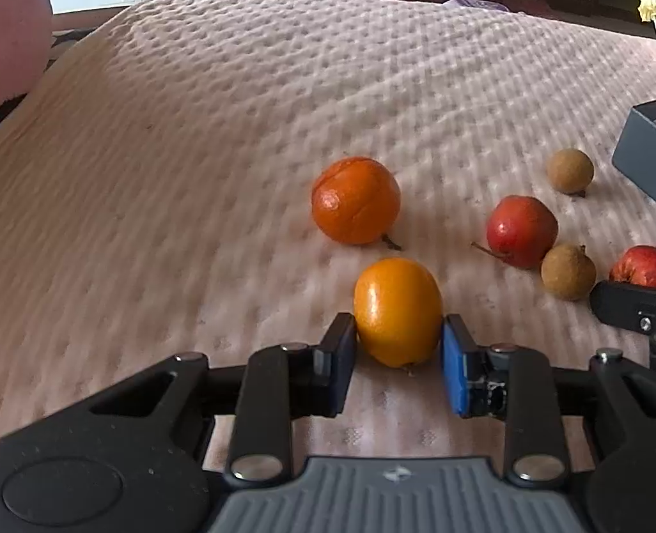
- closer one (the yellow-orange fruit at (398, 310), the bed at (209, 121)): yellow-orange fruit
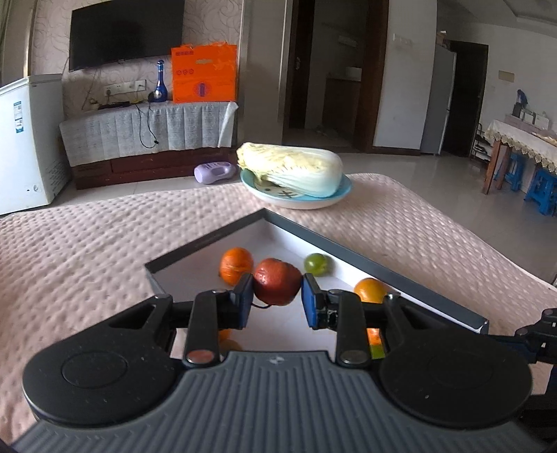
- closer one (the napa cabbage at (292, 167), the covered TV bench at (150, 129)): napa cabbage
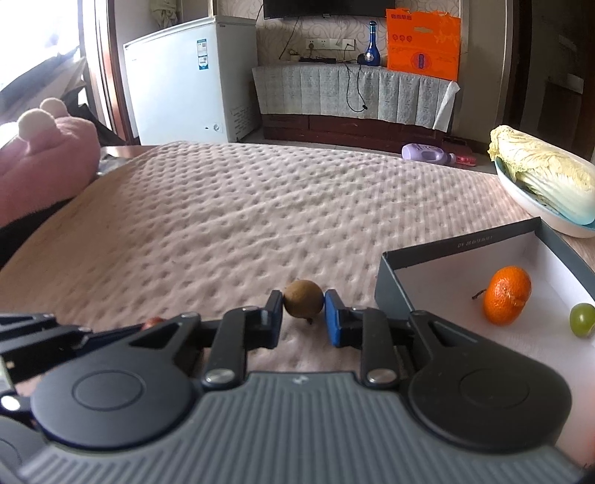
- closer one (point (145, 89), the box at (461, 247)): box at (461, 247)
